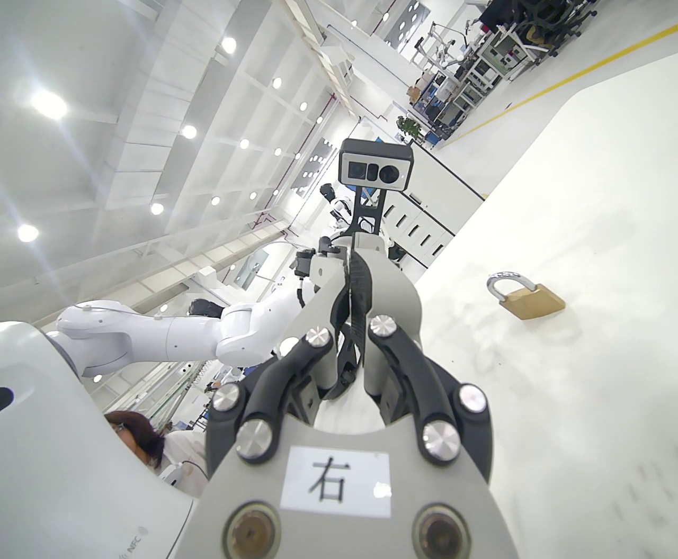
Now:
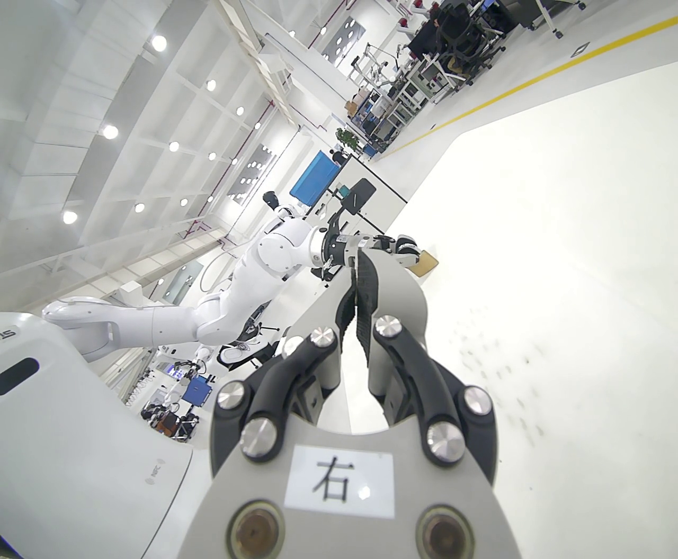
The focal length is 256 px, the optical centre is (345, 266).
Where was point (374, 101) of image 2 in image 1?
[439, 85]
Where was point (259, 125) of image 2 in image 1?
[321, 119]
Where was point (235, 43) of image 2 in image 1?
[299, 38]
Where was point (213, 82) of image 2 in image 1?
[279, 80]
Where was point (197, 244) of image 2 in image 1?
[264, 235]
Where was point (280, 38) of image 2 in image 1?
[342, 29]
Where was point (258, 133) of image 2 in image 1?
[320, 127]
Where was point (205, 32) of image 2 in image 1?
[267, 27]
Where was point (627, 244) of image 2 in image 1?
out of view
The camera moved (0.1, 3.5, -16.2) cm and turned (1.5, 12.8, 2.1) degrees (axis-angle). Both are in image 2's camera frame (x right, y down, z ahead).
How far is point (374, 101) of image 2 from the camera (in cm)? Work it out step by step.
In image 1: (439, 85)
Lens distortion: small
With the camera's turn undone = (439, 85) rotated by (-1.5, -12.8, -2.1) degrees = (371, 102)
Parallax in x = 371 - 374 = -3 px, too small to triangulate
Depth by eye ≈ 467.8 cm
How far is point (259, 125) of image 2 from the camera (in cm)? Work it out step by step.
In image 1: (321, 119)
Lens distortion: small
With the camera's turn undone = (321, 119) rotated by (-1.5, -12.8, -2.1) degrees = (256, 123)
Parallax in x = 256 - 259 = -3 px, too small to triangulate
Depth by eye ≈ 545.2 cm
